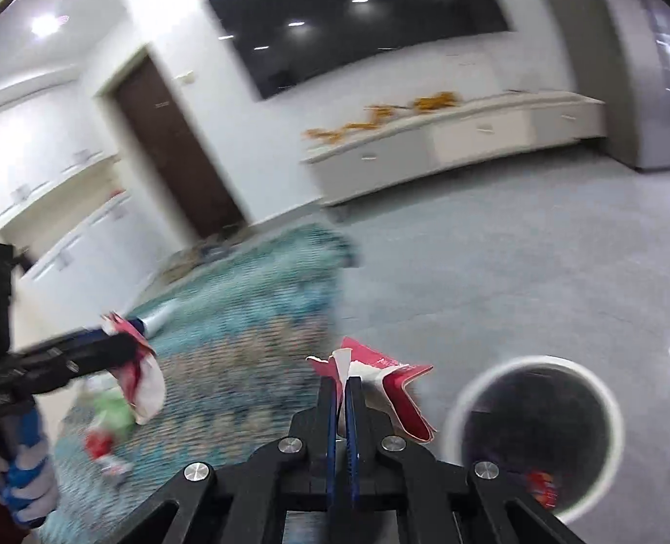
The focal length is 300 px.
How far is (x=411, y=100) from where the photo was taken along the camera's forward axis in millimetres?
1490

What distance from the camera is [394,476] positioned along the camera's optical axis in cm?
6.5

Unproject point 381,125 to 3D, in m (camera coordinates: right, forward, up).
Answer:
(0.245, 1.496, 0.813)

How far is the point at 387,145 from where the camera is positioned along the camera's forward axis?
140.5 centimetres

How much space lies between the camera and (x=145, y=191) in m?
2.322

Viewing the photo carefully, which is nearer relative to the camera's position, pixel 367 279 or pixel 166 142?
pixel 367 279

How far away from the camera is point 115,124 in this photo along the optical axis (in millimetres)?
1995

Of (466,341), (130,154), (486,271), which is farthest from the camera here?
(130,154)

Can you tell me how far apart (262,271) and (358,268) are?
82.3cm

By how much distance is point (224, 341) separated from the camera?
1.085 ft

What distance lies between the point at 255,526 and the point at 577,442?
0.508m

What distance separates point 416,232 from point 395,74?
961 mm

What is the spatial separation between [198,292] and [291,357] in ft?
0.999

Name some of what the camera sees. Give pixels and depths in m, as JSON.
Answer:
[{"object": "rug", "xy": [256, 321], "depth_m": 0.332}, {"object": "bin", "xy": [534, 409], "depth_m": 0.371}, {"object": "red wrapper", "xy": [392, 384], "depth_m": 0.123}]

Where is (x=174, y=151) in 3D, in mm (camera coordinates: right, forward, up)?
(-1461, 2337, 1154)

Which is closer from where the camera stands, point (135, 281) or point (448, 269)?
point (448, 269)

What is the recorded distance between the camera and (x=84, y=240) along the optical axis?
1700mm

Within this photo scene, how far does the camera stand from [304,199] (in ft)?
6.369
